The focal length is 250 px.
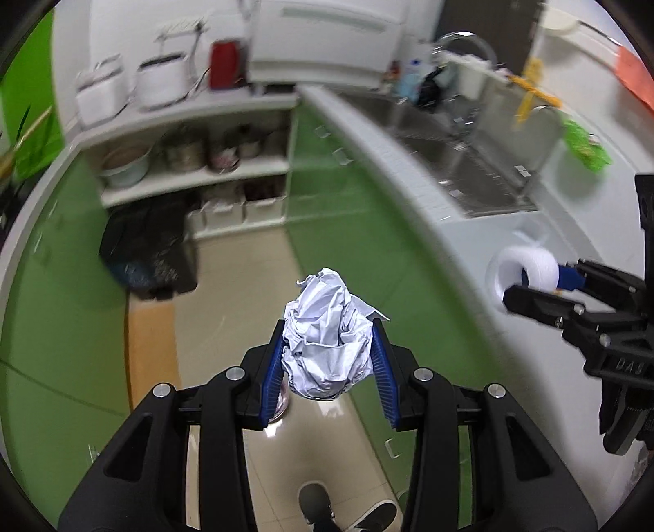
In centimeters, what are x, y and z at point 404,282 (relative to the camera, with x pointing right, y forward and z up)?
(14.8, 46.2, -3.2)

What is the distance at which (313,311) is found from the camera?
0.10 m

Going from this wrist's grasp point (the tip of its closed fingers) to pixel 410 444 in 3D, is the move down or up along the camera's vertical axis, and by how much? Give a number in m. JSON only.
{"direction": "down", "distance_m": 0.445}

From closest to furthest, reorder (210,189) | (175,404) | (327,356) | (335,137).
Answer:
(175,404) < (327,356) < (335,137) < (210,189)

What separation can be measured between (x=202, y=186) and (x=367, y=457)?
1488mm

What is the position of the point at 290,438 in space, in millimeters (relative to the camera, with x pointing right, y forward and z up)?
(-139, 790, -658)

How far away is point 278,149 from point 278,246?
1.706ft

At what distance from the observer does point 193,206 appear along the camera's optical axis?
3.658 ft

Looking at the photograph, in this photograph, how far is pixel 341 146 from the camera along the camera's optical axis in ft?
1.87

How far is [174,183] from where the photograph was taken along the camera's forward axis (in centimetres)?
92.9

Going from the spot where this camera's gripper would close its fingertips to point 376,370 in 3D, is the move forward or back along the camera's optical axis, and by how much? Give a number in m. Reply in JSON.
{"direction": "back", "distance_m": 0.033}

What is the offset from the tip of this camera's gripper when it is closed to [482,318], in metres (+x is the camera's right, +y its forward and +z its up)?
(0.207, 0.153, -0.036)

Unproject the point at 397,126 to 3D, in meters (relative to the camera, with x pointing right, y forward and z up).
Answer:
(0.212, 0.649, 0.415)

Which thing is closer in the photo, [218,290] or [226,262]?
[218,290]

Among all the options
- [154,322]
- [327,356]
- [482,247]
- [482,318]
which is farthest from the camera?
[154,322]

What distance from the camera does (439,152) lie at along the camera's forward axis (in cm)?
57.8

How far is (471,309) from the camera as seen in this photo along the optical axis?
302 millimetres

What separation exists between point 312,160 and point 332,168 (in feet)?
0.58

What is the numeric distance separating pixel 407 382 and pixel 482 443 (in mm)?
35

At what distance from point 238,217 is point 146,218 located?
49.0 centimetres

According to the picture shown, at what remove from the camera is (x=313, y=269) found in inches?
41.12

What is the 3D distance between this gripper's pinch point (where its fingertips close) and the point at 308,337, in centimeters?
3.8

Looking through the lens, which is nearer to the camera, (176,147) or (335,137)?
(335,137)

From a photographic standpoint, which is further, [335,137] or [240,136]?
[240,136]

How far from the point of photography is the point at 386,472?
0.71 m

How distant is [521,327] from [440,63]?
99.0 cm

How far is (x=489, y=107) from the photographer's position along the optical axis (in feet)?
2.00
